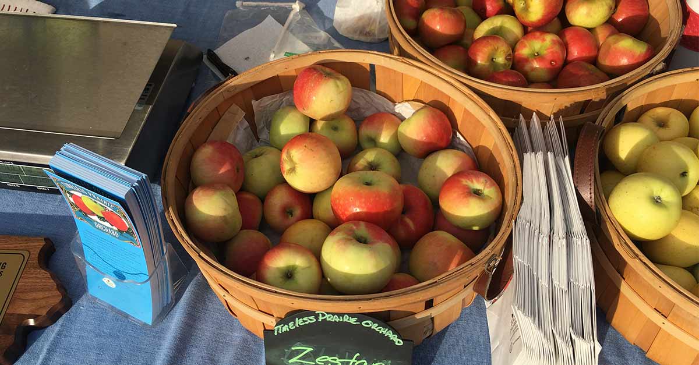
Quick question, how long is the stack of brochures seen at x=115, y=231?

~18.4 cm

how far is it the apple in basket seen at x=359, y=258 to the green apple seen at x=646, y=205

~29.0 cm

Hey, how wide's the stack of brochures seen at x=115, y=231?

~8.8 cm

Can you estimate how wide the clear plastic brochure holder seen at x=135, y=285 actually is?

~12.0 cm

